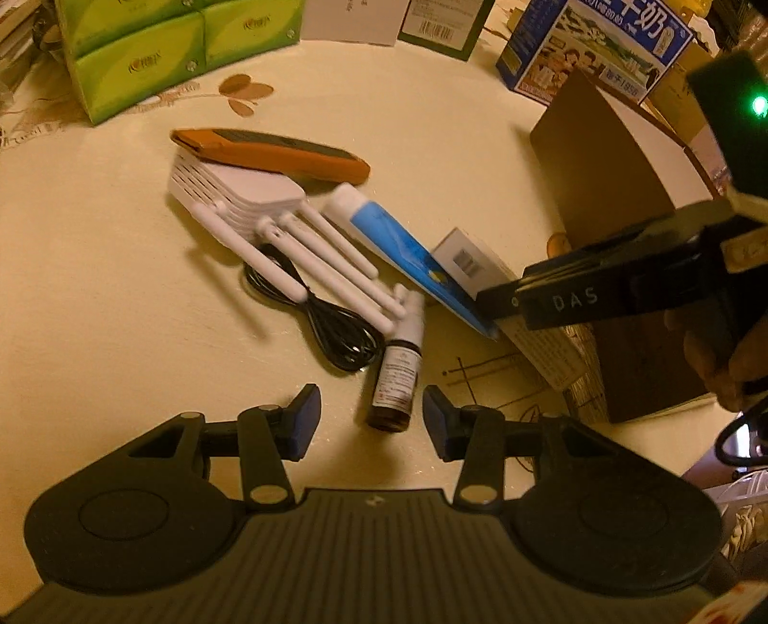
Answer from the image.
1. Should someone behind the camera, looking the same way, grab the brown open carton located at <610, 191> with their right or left hand if they want to reach across their body?
left
2. In a list sorted by decreasing x-coordinate, would an object exactly at the image centre come after or before the blue milk box located at <590, 48>?
after
